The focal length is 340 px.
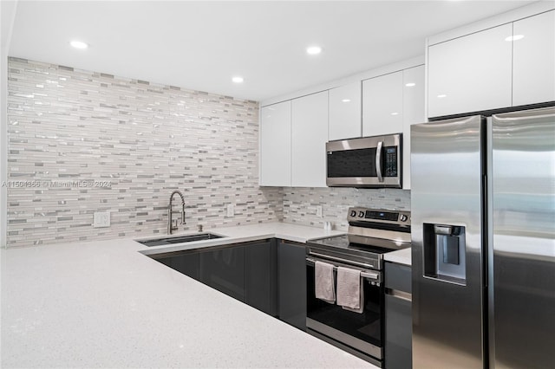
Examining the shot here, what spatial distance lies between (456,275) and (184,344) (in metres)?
1.49

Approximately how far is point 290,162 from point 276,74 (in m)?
0.92

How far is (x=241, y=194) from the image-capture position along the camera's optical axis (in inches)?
144

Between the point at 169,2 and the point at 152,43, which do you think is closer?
the point at 169,2

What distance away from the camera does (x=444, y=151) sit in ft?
6.03

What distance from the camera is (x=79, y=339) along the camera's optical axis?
1.02m

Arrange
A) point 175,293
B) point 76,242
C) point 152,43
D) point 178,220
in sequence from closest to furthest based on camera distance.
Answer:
point 175,293 < point 152,43 < point 76,242 < point 178,220

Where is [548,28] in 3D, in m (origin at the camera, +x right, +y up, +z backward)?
(1.31, 0.76, -1.65)

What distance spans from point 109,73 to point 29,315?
6.92 ft

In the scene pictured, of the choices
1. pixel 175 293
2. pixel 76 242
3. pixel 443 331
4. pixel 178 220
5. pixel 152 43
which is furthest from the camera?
pixel 178 220

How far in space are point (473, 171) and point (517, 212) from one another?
10.6 inches

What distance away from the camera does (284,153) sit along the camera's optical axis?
351 cm

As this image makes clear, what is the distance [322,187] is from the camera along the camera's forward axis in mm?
3350

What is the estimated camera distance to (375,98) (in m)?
2.68

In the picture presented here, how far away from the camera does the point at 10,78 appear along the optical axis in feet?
7.87

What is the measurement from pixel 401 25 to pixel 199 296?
180 centimetres

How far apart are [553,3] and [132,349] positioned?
7.49 feet

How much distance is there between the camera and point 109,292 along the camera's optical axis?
4.81 ft

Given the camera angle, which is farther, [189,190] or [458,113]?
[189,190]

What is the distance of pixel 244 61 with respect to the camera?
2.54 m

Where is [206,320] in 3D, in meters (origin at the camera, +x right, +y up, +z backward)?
(-0.24, -0.46, -1.16)

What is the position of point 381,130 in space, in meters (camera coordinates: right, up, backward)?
(0.80, 0.42, -2.64)

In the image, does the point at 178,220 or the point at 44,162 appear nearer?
the point at 44,162
